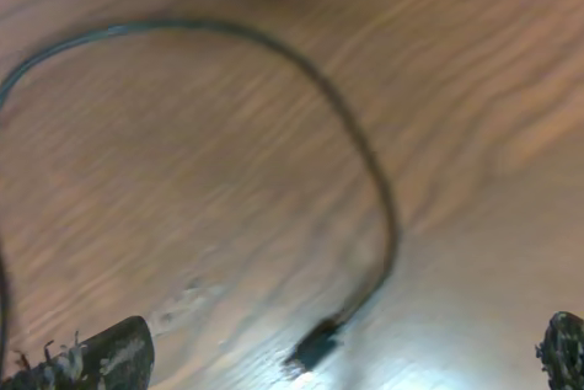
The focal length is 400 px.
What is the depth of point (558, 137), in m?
0.254
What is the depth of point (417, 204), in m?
0.252
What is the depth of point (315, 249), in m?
0.250
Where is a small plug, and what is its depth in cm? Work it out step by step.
Location: (317, 342)
Edges: (290, 372), (337, 325)
Size in the image = sqrt((337 - 290)^2 + (372 - 325)^2) = 66 px
Actual size: about 4.3 cm
Depth = focal length * actual size / size in the image = 400 * 4.3 / 66 = 26.1 cm
